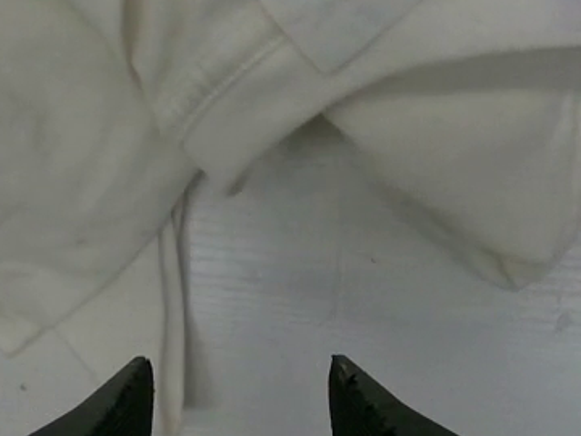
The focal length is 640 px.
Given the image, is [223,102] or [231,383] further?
[231,383]

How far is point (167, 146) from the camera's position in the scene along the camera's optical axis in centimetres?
20.8

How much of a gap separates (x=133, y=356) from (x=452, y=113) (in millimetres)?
154

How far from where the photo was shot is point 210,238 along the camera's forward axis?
22.9 cm

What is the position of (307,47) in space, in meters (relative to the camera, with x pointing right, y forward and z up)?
(0.004, 0.153, 0.039)

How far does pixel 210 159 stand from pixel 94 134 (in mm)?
63

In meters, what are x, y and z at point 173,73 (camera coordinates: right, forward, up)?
(-0.030, 0.165, 0.037)

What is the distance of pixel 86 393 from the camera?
0.827 feet

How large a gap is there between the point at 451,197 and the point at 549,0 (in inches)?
1.97

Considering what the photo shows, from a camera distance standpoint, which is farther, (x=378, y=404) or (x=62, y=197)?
(x=62, y=197)

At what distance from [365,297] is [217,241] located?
0.185 feet

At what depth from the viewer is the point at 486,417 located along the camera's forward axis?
0.721 ft

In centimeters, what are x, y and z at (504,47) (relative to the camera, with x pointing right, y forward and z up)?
(4.4, 13.9, 3.5)

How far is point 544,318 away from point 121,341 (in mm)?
154

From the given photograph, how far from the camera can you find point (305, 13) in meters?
0.151

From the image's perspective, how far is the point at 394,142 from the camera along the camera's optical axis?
0.161 meters

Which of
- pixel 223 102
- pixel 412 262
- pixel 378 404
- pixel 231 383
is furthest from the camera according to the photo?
pixel 231 383

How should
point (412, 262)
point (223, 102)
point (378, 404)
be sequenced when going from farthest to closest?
1. point (412, 262)
2. point (223, 102)
3. point (378, 404)

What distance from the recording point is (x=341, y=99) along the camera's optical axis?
15.8 cm

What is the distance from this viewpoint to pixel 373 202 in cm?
21.5

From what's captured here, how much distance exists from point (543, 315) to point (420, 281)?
0.133 feet

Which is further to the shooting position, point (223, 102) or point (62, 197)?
point (62, 197)

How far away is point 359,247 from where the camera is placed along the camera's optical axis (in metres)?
0.219
